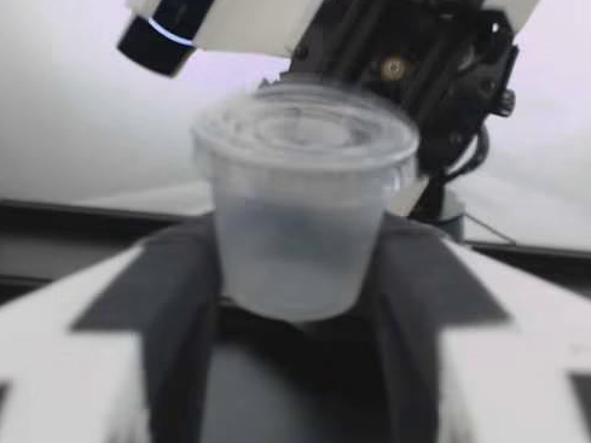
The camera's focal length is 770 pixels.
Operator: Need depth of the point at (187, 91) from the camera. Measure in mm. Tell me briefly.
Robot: The point at (187, 91) sits about 848 mm away.
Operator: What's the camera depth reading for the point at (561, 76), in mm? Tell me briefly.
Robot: 841 mm, roughly.
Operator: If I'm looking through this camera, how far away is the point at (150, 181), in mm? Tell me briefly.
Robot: Looks like 881 mm.
